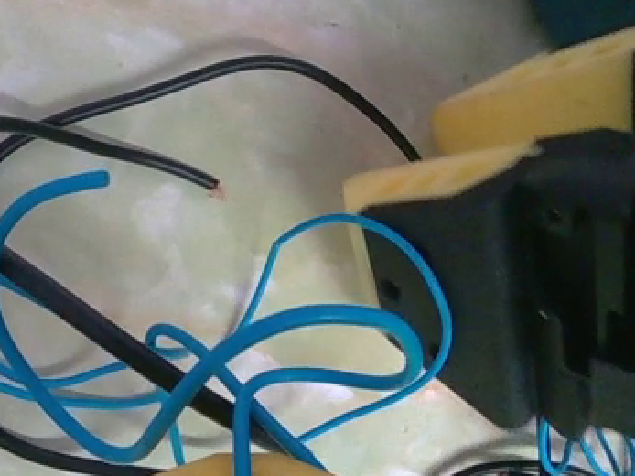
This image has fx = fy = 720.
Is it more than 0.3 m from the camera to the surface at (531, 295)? No.
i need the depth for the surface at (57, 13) 0.158 m.
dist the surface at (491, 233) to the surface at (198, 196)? 0.073 m.
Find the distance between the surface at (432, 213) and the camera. 0.139 m.
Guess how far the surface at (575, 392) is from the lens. 0.145 m.
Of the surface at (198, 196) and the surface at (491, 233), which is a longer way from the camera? The surface at (198, 196).
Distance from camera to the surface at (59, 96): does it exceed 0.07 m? Yes.
